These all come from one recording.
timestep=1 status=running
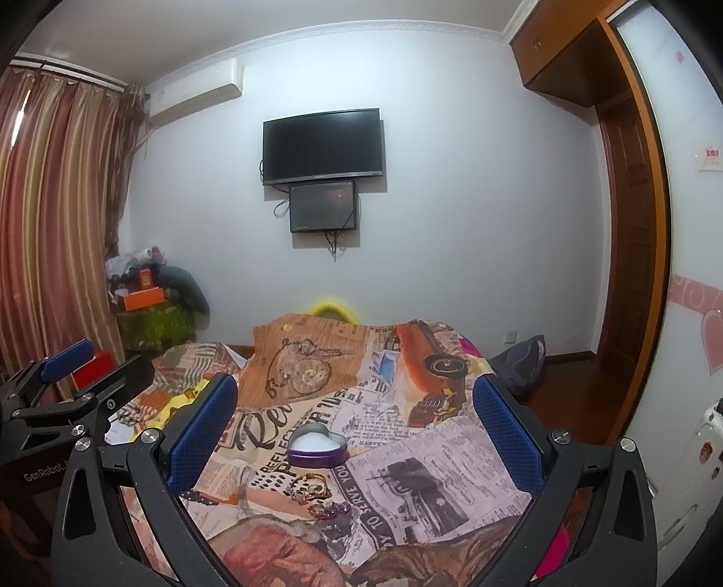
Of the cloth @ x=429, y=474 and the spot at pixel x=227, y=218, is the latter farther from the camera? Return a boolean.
True
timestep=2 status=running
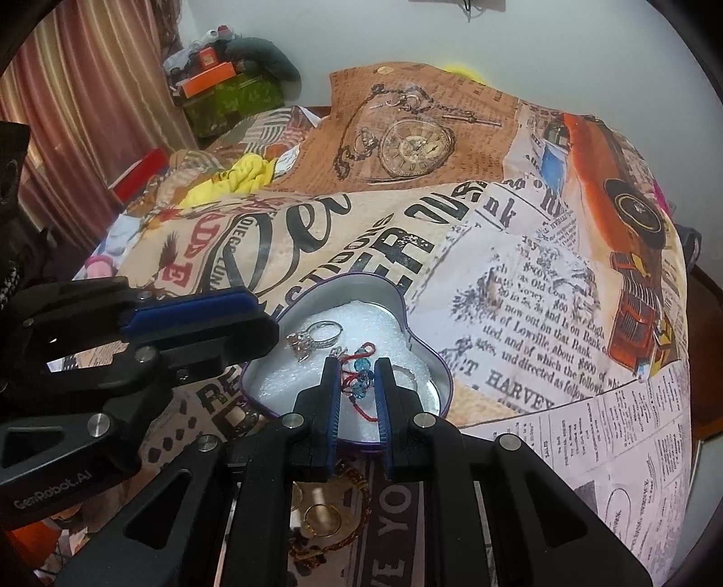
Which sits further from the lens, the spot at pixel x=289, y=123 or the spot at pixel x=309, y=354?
The spot at pixel x=289, y=123.
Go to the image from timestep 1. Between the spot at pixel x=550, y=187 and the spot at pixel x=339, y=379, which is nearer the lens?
The spot at pixel x=339, y=379.
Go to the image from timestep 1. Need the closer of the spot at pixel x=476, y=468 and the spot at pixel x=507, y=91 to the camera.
The spot at pixel x=476, y=468.
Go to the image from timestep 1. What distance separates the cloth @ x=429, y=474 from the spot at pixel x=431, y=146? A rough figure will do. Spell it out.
One hundred sixty-five centimetres.
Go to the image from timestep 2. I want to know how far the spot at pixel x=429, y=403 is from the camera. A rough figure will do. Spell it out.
Twelve centimetres.
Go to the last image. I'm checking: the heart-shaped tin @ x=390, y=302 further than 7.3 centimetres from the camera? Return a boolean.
True
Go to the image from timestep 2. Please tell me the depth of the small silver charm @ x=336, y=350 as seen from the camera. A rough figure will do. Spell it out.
Fourteen centimetres.
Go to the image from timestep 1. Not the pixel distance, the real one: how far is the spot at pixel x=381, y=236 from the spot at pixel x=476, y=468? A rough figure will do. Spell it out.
One hundred forty-one centimetres.
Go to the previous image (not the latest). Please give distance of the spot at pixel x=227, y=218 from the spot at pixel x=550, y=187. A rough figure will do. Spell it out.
Two hundred sixteen centimetres.
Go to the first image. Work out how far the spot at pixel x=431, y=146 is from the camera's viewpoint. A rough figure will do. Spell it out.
One hundred forty-five centimetres.
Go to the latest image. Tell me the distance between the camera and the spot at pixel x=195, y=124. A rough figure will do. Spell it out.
One hundred twenty-three centimetres.
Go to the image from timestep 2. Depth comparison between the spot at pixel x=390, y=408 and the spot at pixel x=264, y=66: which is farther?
The spot at pixel x=264, y=66.
